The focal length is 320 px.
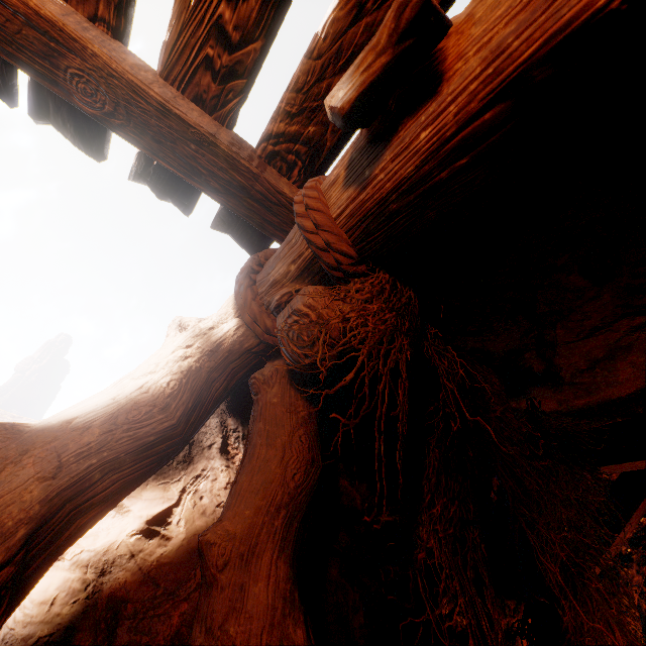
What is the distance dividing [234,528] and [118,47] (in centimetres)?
187

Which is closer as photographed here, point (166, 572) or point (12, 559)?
point (12, 559)

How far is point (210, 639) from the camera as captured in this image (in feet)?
3.17

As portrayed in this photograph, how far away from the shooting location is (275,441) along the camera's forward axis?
4.51ft

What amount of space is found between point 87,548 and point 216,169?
165 cm

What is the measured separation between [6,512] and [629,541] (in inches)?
159

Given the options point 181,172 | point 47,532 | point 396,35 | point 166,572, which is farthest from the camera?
point 181,172

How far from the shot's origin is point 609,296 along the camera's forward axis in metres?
1.51

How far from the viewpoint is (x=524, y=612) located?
67.1 inches

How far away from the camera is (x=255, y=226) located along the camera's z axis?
1657 mm

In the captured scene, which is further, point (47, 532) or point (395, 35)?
point (47, 532)

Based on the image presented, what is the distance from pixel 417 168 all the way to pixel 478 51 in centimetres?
28

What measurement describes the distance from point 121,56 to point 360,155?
1036 mm

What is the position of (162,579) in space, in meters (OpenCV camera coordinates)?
(-0.63, 1.00, 1.25)

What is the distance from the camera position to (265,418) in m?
1.44

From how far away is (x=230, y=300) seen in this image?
5.77 feet

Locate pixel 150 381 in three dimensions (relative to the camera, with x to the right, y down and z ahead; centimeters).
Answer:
(-68, 23, 128)

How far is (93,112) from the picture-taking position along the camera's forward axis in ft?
4.41

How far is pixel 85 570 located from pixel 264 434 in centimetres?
80

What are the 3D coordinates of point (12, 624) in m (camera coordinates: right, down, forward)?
(-1.00, 0.97, 1.04)

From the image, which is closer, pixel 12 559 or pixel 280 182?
pixel 12 559

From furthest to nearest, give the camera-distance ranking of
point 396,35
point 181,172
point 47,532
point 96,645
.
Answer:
point 181,172 → point 96,645 → point 47,532 → point 396,35

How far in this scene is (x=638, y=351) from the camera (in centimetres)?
180
